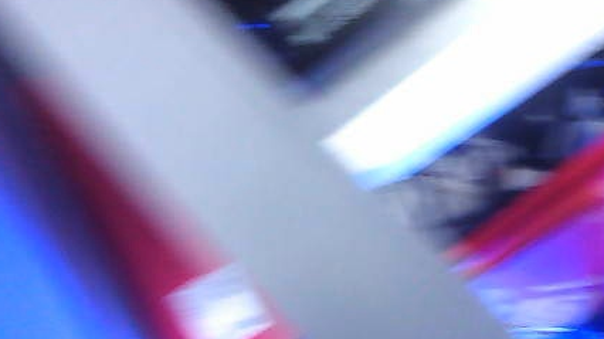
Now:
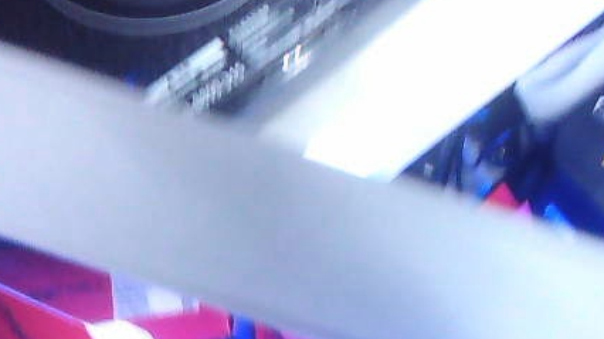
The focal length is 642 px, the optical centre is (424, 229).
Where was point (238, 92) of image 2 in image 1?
[383, 7]
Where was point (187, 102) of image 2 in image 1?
[337, 15]
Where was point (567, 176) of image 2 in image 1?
out of view
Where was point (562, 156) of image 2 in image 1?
out of view
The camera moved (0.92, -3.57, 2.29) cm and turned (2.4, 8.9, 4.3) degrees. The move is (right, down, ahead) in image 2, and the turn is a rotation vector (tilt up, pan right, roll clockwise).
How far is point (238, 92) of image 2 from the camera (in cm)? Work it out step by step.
In image 1: (383, 7)
Lens distortion: small
With the camera's turn undone = (383, 7) rotated by (-2.4, -8.9, -4.3) degrees = (266, 39)
Disparity in y = 39 - 92 = -53 px
Pixels from centre = 39 - 229 = -190 px
Depth = (focal length · move down - pixels from centre · move ahead) / disparity = (642 · (-3.57) - (-190) · 2.29) / (-53) = (-2291.94 - (-435.1)) / (-53) = -1856.84 / (-53) = 35.0 cm
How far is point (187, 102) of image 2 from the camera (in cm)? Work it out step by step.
In image 1: (337, 15)
Lens distortion: small
With the camera's turn undone = (337, 15) rotated by (-2.4, -8.9, -4.3) degrees = (219, 48)
Disparity in y = 48 - 102 = -54 px
Pixels from centre = 48 - 229 = -181 px
Depth = (focal length · move down - pixels from centre · move ahead) / disparity = (642 · (-3.57) - (-181) · 2.29) / (-54) = (-2291.94 - (-414.49)) / (-54) = -1877.45 / (-54) = 34.8 cm
